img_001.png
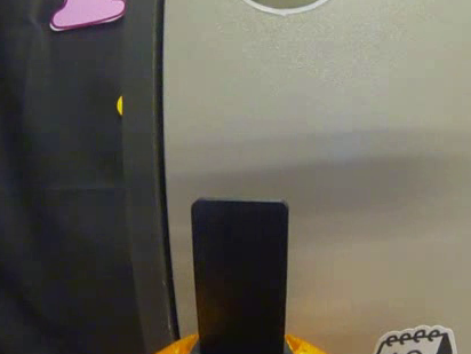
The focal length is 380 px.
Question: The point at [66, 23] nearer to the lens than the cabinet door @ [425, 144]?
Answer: No.

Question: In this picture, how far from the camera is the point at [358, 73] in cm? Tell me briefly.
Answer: 12.2 centimeters or so.

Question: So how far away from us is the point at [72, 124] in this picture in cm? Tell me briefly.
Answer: It's roughly 31.9 centimeters from the lens.

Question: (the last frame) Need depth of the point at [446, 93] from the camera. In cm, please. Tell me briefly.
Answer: Roughly 11.8 centimeters from the viewpoint.

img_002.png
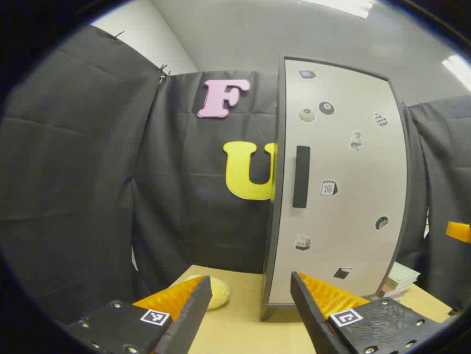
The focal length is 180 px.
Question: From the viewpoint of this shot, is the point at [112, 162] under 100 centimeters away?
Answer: Yes.

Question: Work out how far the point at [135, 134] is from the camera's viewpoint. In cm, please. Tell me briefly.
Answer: About 78.2 centimeters.

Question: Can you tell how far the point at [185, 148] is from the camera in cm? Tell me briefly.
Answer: The camera is 78.3 centimeters from the point at [185, 148].

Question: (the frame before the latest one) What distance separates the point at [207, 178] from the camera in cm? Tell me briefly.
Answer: 13.1 centimeters or so.

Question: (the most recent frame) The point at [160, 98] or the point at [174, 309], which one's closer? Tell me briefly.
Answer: The point at [174, 309], it seems.

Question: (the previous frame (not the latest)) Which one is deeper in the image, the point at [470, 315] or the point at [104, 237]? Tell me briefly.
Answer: Looks like the point at [104, 237].

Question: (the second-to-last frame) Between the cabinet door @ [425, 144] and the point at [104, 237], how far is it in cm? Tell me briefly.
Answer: It's about 29.0 centimeters.

